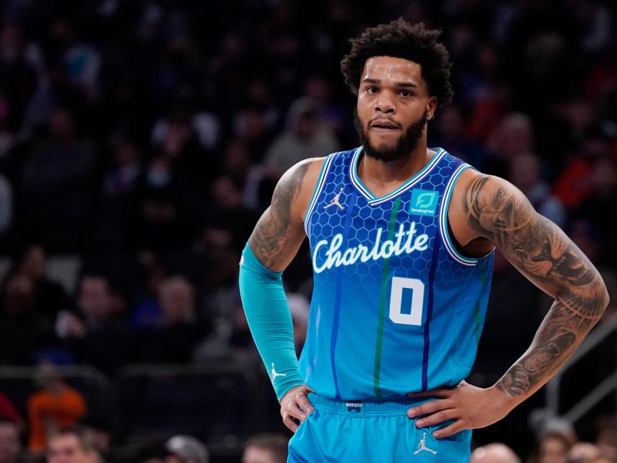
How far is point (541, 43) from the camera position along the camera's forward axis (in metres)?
26.7

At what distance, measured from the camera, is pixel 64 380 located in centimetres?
1901

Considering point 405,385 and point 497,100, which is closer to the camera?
point 405,385

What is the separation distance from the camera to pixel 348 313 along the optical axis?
8296mm

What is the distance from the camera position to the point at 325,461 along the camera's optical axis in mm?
8226

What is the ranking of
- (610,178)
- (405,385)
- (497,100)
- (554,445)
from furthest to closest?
(497,100) > (610,178) > (554,445) > (405,385)

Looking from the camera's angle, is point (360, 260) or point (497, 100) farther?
point (497, 100)

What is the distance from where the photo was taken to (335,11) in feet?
101

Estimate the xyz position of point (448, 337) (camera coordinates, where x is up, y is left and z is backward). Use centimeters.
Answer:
(-37, -49, -821)

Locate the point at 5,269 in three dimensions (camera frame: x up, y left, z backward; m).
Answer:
(-0.40, 3.20, -24.94)

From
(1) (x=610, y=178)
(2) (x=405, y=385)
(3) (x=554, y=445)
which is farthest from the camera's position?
(1) (x=610, y=178)

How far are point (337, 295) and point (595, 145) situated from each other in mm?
15261

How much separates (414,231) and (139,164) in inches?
731

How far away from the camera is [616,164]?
22404mm

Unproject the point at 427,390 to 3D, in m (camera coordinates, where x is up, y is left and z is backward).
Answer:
(-0.55, -0.41, -8.18)

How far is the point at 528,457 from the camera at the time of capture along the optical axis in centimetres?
1883

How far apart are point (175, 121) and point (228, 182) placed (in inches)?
88.1

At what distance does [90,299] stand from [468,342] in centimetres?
1403

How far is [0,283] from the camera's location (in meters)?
22.4

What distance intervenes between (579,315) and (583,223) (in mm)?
12543

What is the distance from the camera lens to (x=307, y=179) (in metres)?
8.90

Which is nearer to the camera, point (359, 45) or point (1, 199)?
point (359, 45)

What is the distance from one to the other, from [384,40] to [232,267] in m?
13.8
